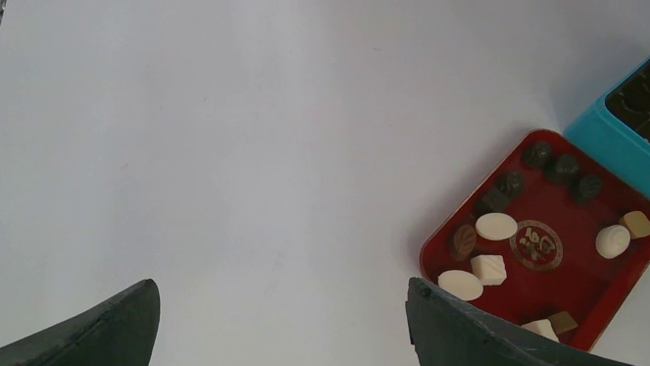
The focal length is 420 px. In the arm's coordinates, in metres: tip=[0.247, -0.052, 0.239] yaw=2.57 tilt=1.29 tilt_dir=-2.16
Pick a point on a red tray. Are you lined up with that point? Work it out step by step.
Red tray: at (582, 288)
Going straight down, the gripper lands at: (269, 364)
Gap right in the picture ≈ 0.303 m
Gap up in the picture ≈ 0.070 m
Picture right, in the arm's axes = (cos(yaw), sin(yaw)) = (cos(2.57), sin(2.57)) = (-0.841, 0.541)
Picture up, in the arm's axes = (-sin(yaw), cos(yaw)) = (-0.541, -0.841)
Move = gap right × picture right + gap up × picture up = 0.303 × (-0.841, 0.541) + 0.070 × (-0.541, -0.841) = (-0.293, 0.105) m
New position = tip + move = (0.247, -0.052) + (-0.293, 0.105) = (-0.046, 0.053) m
Distance to move = √((-0.293)² + 0.105²) = 0.311 m
Lined up (within 0.02 m)? 0.311 ≥ 0.02, so no
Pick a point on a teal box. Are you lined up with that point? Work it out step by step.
Teal box: at (634, 131)
Going straight down, the gripper lands at: (269, 364)
Gap right in the picture ≈ 0.354 m
Gap up in the picture ≈ 0.212 m
Picture right, in the arm's axes = (cos(yaw), sin(yaw)) = (cos(2.57), sin(2.57)) = (-0.841, 0.541)
Picture up, in the arm's axes = (-sin(yaw), cos(yaw)) = (-0.541, -0.841)
Move = gap right × picture right + gap up × picture up = 0.354 × (-0.841, 0.541) + 0.212 × (-0.541, -0.841) = (-0.412, 0.013) m
New position = tip + move = (0.247, -0.052) + (-0.412, 0.013) = (-0.165, -0.039) m
Distance to move = √((-0.412)² + 0.013²) = 0.412 m
Lined up (within 0.02 m)? 0.412 ≥ 0.02, so no
